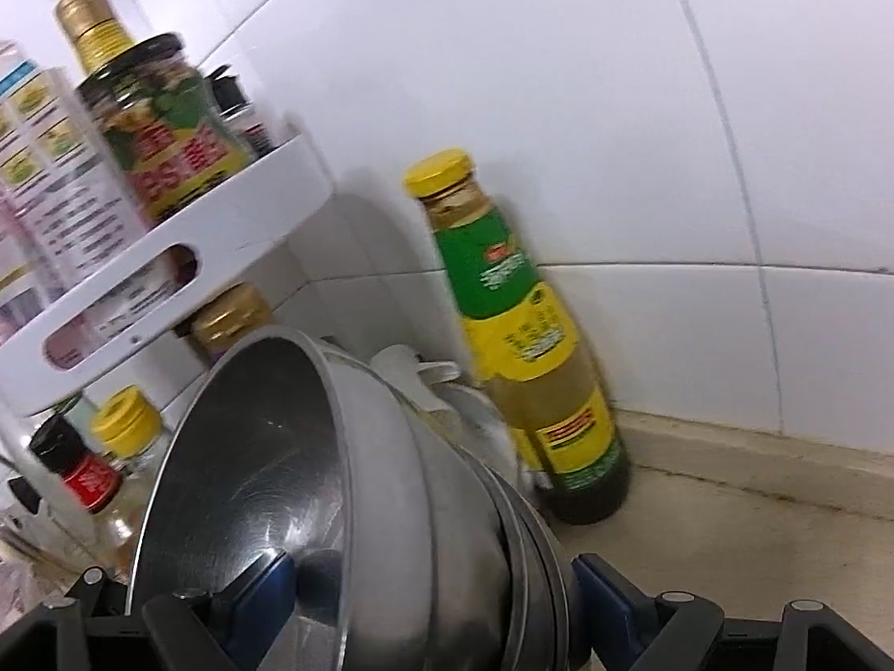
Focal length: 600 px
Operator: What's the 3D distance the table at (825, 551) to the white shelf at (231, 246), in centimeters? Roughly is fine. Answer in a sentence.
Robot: The direct distance between the table at (825, 551) and the white shelf at (231, 246) works out to 37 centimeters.
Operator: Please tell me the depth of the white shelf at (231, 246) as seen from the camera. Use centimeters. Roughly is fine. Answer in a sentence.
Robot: The z-distance from the camera to the white shelf at (231, 246) is 25 centimeters.
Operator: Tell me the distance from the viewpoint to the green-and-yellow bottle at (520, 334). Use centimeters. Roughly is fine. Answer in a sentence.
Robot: In camera coordinates, the green-and-yellow bottle at (520, 334) has a depth of 33 centimeters.
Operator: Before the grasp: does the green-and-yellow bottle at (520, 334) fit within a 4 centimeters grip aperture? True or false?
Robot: false
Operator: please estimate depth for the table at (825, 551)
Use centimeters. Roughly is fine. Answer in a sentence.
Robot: From the lens, the table at (825, 551) is about 31 centimeters away.
